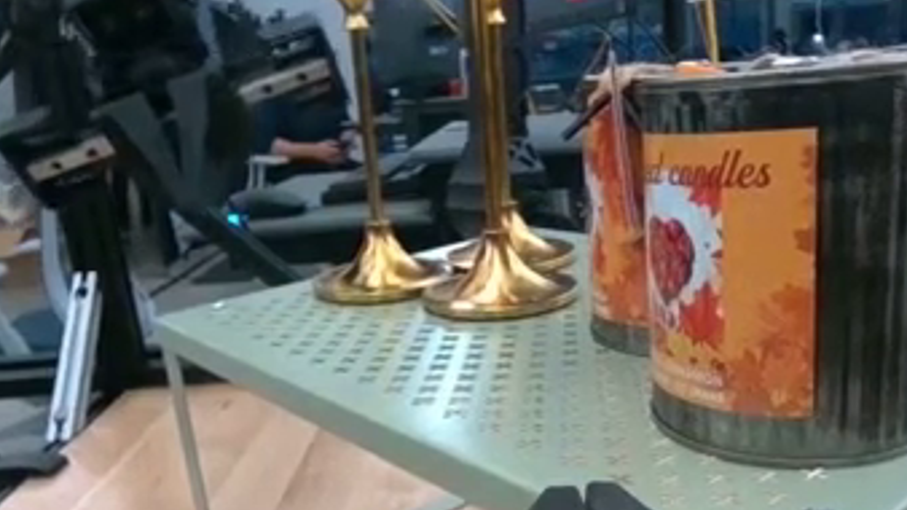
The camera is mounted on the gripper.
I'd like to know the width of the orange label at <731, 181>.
Approximately 3.6cm
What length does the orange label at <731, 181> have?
Approximately 5.8cm
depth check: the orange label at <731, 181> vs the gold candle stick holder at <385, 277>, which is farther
The gold candle stick holder
